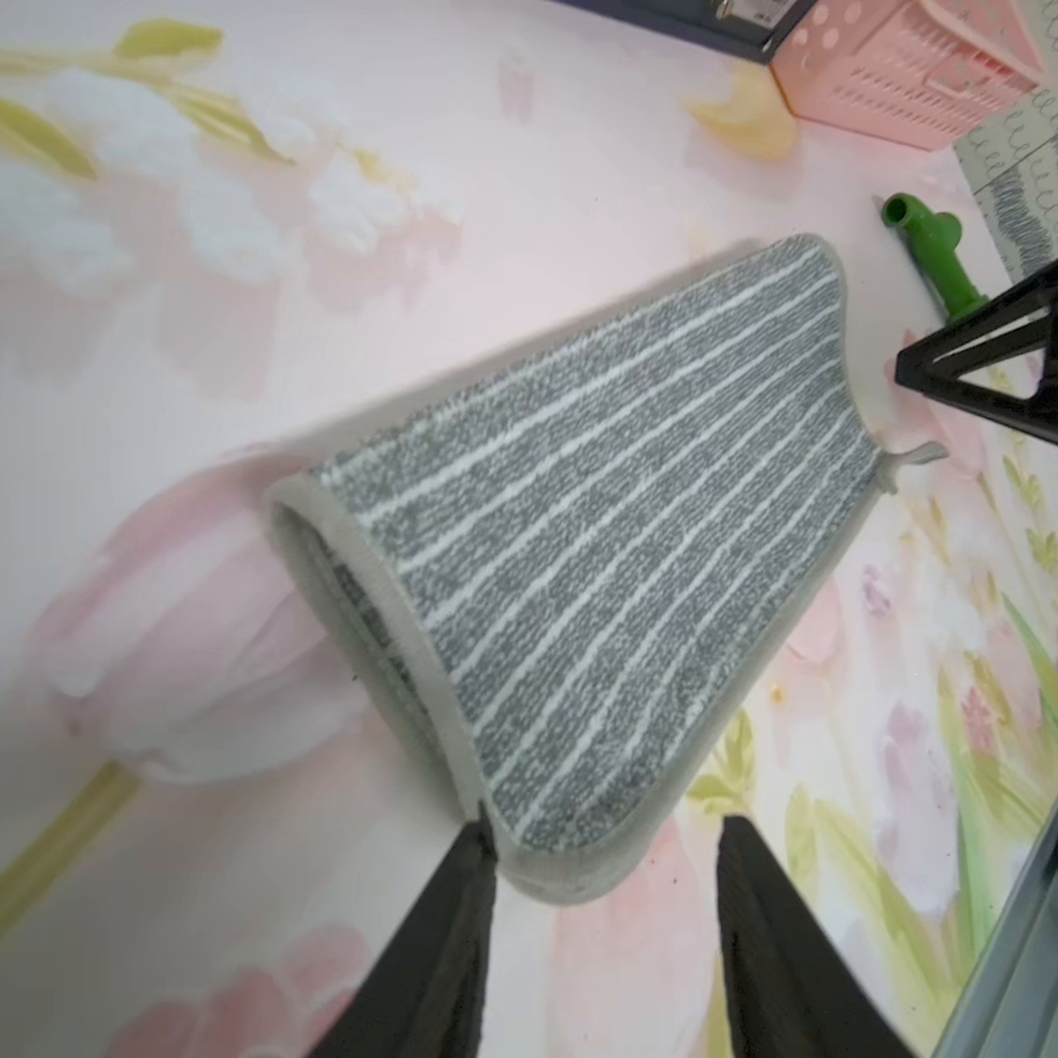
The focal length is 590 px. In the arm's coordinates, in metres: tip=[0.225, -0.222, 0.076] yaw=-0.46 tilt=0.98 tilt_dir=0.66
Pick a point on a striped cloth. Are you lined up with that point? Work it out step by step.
Striped cloth: at (562, 548)
Spot straight below the gripper: (459, 822)
Offset right in the picture ≈ 0.018 m
Offset up in the picture ≈ 0.067 m
Picture right, in the arm's axes = (cos(yaw), sin(yaw)) = (cos(-0.46), sin(-0.46)) = (0.896, -0.444)
Picture up, in the arm's axes = (-sin(yaw), cos(yaw)) = (0.444, 0.896)
Move = offset right * picture right + offset up * picture up = 0.018 * (0.896, -0.444) + 0.067 * (0.444, 0.896) = (0.046, 0.052) m
Target = tip + move = (0.225, -0.222) + (0.046, 0.052) = (0.271, -0.170) m
Distance to move = sqrt(0.046^2 + 0.052^2) = 0.069 m
Lined up (within 0.02 m)? 0.069 >= 0.02, so no
